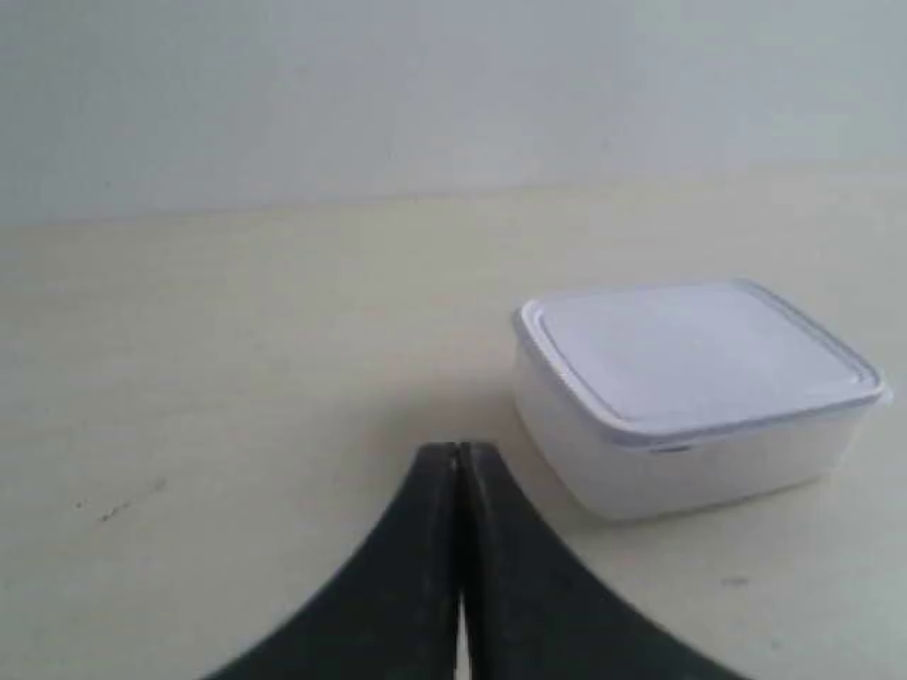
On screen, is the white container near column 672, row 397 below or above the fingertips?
above
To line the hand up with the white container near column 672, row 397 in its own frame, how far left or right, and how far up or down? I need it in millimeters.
right by 110 / down by 95
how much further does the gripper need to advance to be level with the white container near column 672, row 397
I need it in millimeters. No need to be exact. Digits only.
215
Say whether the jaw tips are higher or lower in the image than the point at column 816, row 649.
higher
